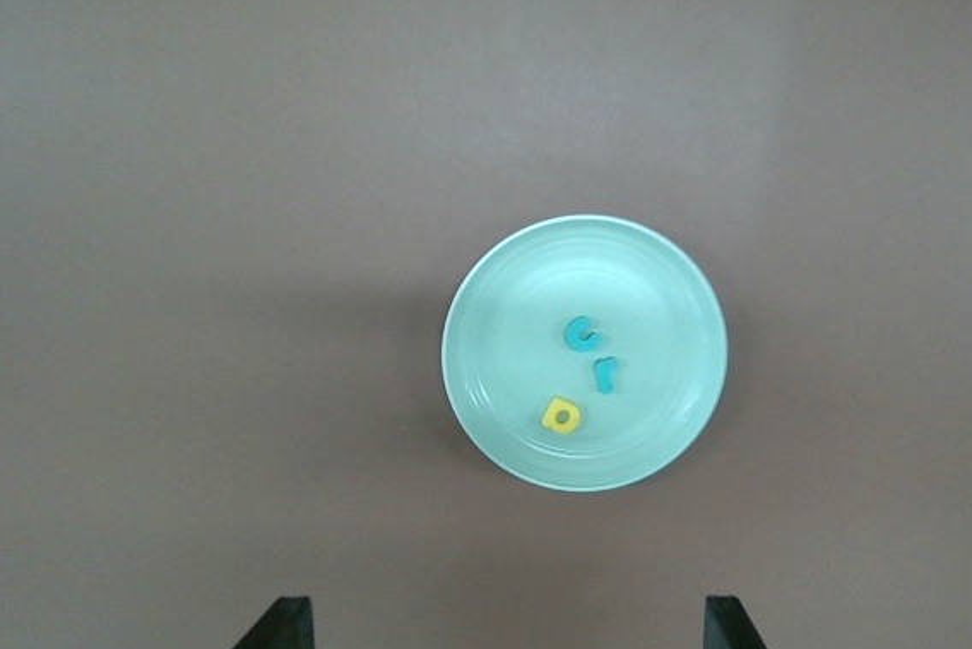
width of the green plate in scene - 8 in
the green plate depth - 19 in
